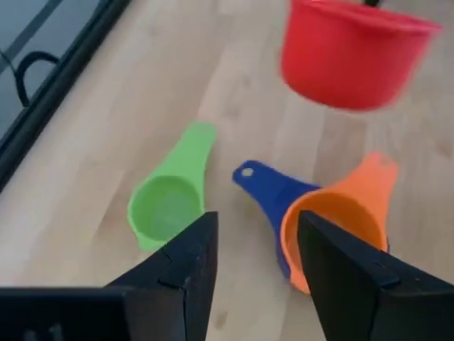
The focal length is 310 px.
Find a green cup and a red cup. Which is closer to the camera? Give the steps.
Green cup: at (167, 199), depth ~ 29.7 cm
Red cup: at (356, 44), depth ~ 15.8 cm
Compare the depths: 15.8 < 29.7
Closer: red cup
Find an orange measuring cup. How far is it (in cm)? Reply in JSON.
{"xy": [349, 202], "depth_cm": 25.0}
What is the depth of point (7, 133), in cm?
31.9
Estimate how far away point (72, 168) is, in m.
0.320
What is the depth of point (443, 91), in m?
0.368
